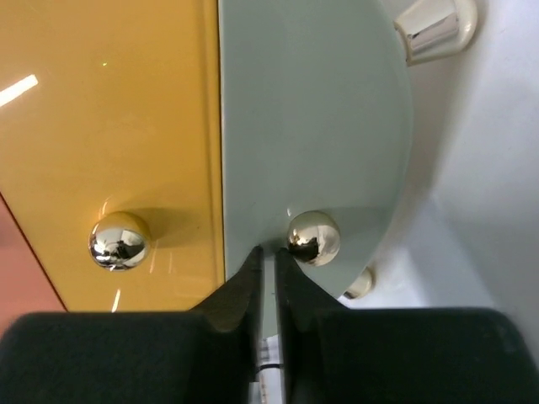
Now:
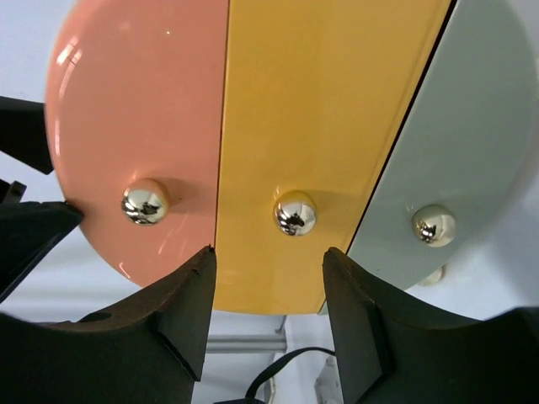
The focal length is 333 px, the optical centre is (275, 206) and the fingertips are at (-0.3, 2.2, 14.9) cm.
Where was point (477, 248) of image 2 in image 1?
[398, 253]
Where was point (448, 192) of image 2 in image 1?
[325, 195]
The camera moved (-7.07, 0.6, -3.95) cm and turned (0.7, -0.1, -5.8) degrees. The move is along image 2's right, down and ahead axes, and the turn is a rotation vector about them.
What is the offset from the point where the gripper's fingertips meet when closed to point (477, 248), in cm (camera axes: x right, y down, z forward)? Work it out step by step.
Same point in image 1: (398, 253)
Lens distortion: small
Without the rotation = (398, 253) rotated by (-0.7, 0.1, 5.8) degrees = (393, 269)
Shift in x = 393 - 477 = -84 px
Pixels from centre = 393 - 275 = 118 px
Depth = (focal length * move right - pixels from centre * move ahead) / shift = (333 * (-7.07) - 118 * (-3.95)) / (-84) = (-2354.31 - (-466.1)) / (-84) = -1888.21 / (-84) = 22.5 cm
Right of the camera ≈ 13.9 cm
Down from the camera ≈ 2.9 cm
From the fingertips = (right, down, depth) - fingertips = (13.9, 2.9, 22.5) - (-0.3, 2.2, 14.9) = (14.2, 0.7, 7.6) cm
If I closed now, would that point be between the fingertips? no
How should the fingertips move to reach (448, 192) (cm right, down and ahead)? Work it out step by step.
Same point in image 1: (325, 195)
Lens distortion: small
Without the rotation = (325, 195) rotated by (-0.7, 0.1, 5.8) degrees = (326, 204)
Shift in x = 326 - 448 = -122 px
Pixels from centre = 326 - 275 = 51 px
Depth = (focal length * move right - pixels from centre * move ahead) / shift = (333 * (-7.07) - 51 * (-3.95)) / (-122) = (-2354.31 - (-201.45)) / (-122) = -2152.86 / (-122) = 17.6 cm
Right of the camera = (x - centre x) * depth / focal length = (448 - 275) * 17.6 / 333 = 9.1 cm
Down from the camera = (y - centre y) * depth / focal length = (192 - 206) * 17.6 / 333 = -0.7 cm
From the fingertips = (right, down, depth) - fingertips = (9.1, -0.7, 17.6) - (-0.3, 2.2, 14.9) = (9.4, -2.9, 2.7) cm
If I closed now, would that point be between the fingertips? no
